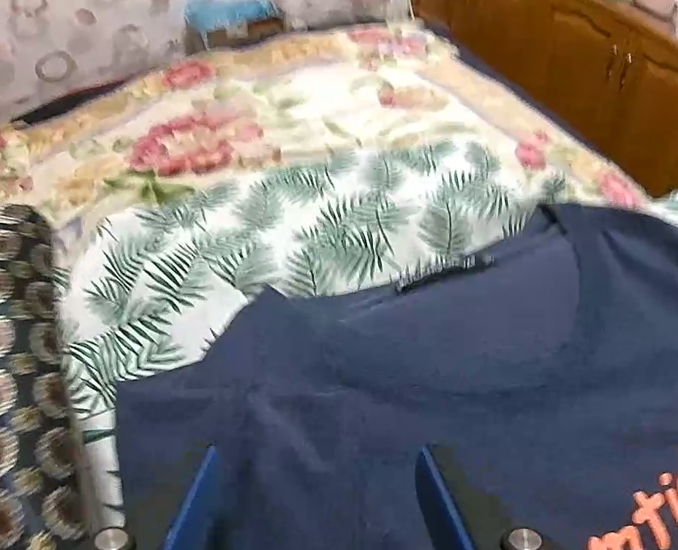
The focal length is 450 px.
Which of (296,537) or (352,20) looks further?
(352,20)

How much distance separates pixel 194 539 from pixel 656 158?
4.940ft

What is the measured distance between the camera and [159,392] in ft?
0.575

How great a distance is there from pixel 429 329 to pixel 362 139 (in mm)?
660

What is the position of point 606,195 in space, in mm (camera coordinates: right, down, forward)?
(501, -166, 734)

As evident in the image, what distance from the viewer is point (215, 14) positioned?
1.482m

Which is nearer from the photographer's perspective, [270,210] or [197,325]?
[197,325]

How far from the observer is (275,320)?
20.9cm

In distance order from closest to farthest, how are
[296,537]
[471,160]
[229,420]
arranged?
[296,537]
[229,420]
[471,160]

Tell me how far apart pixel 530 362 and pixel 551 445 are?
42mm

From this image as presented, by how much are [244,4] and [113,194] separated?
1.241 m

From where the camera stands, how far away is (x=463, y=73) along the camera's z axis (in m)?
1.043

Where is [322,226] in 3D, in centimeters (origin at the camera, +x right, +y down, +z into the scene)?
(-2.2, -6.9, 62.9)

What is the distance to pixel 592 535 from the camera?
0.473ft

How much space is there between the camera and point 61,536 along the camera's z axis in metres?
0.097

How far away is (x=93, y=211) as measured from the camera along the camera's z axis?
2.230 feet

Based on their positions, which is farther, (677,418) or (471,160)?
(471,160)

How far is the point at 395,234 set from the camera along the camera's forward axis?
1.982 ft

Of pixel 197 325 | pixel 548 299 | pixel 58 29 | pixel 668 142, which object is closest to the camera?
pixel 548 299

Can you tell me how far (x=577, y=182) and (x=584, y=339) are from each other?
0.662 metres

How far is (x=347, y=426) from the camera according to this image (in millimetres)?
176

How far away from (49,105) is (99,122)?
0.773 feet

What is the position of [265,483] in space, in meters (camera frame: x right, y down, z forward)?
(-0.026, 0.075, 0.149)
